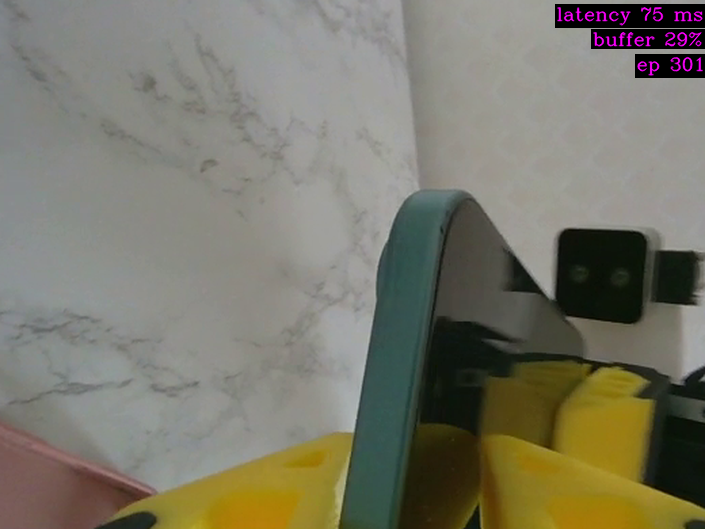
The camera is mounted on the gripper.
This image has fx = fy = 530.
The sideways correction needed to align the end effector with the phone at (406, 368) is 2 mm left.
